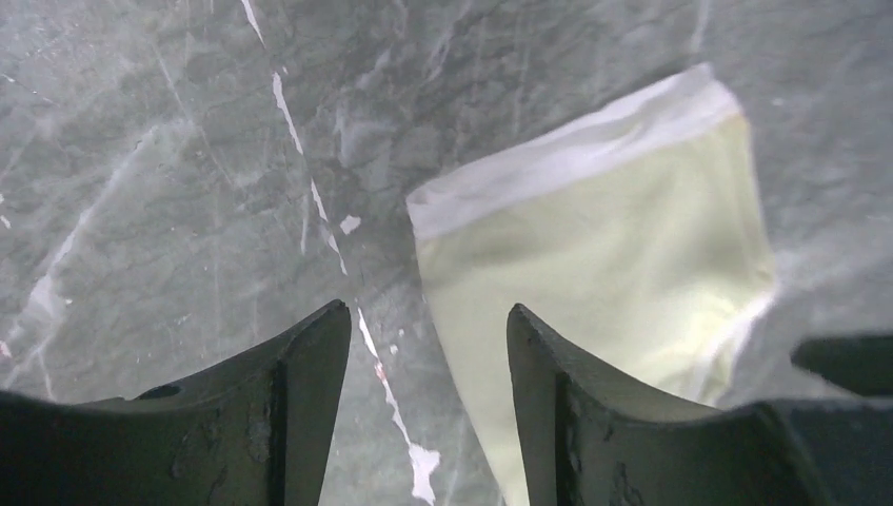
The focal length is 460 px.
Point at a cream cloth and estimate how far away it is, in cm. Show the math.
Position in the image: (596, 226)
Edge pixels: (446, 356), (760, 220)
Size in the image = √((760 − 446)² + (356 − 220)²) = 342 px
True size ≈ 16.3 cm
Distance = focal length × true size ÷ size in the image = 460 × 16.3 ÷ 342 = 21.9 cm
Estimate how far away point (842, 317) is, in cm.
24.8
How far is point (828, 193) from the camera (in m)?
0.23
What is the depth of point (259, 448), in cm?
7.8
